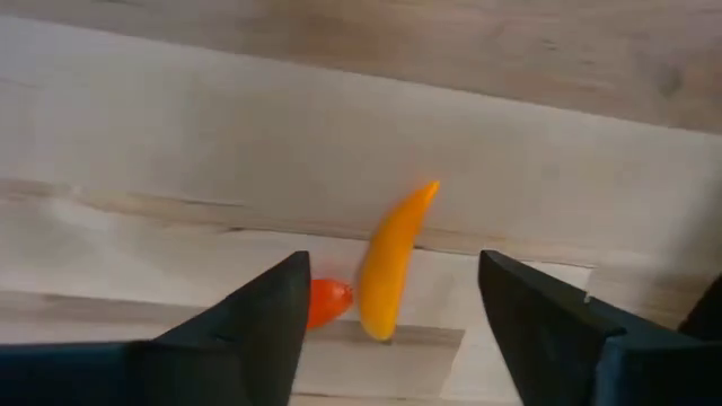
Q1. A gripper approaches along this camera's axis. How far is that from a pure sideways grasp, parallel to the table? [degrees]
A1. 61

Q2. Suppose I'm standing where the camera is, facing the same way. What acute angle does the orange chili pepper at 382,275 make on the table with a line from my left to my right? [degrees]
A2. 74

